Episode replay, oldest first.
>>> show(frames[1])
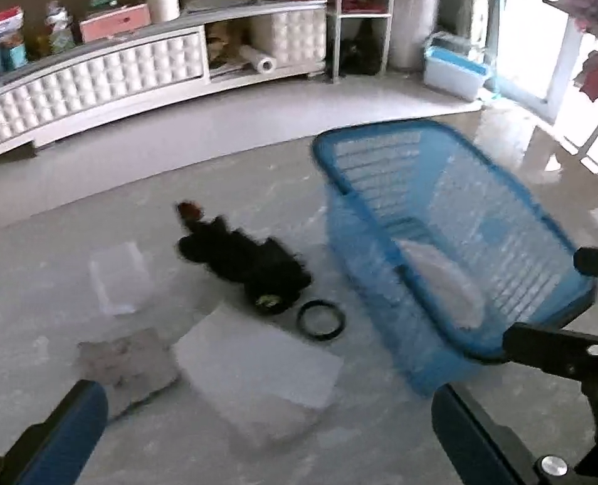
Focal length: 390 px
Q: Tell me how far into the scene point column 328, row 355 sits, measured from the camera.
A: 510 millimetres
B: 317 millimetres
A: B: 317 millimetres
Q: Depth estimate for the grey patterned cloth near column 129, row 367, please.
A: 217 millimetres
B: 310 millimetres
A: B: 310 millimetres
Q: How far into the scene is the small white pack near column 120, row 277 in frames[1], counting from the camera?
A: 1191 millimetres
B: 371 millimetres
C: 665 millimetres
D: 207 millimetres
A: B: 371 millimetres
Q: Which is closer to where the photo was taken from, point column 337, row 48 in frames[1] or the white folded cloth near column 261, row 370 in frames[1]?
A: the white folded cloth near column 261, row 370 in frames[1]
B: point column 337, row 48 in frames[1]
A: A: the white folded cloth near column 261, row 370 in frames[1]
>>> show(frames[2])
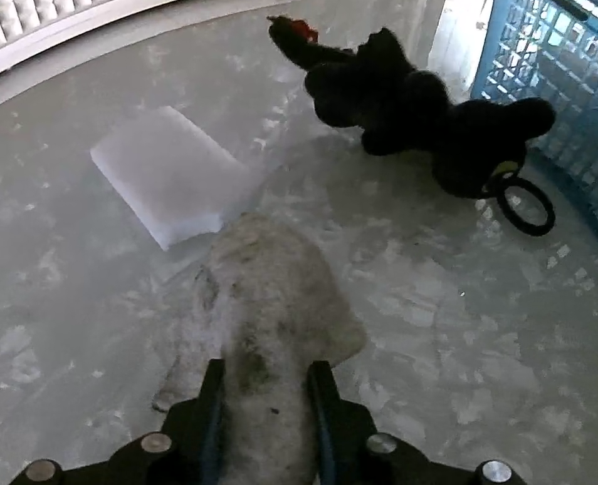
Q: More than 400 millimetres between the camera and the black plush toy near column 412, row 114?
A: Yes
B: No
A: B: No
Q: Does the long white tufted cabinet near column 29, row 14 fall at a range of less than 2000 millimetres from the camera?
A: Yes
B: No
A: A: Yes
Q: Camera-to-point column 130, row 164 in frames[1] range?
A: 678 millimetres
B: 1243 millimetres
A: B: 1243 millimetres
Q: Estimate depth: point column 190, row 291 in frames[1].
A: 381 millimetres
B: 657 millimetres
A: A: 381 millimetres
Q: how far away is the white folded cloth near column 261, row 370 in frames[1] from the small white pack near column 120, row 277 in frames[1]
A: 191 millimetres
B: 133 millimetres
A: A: 191 millimetres
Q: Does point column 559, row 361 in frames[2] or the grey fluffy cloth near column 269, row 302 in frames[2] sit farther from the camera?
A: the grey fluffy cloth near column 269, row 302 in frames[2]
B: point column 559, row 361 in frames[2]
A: B: point column 559, row 361 in frames[2]
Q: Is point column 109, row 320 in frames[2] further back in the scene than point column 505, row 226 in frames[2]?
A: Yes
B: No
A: B: No
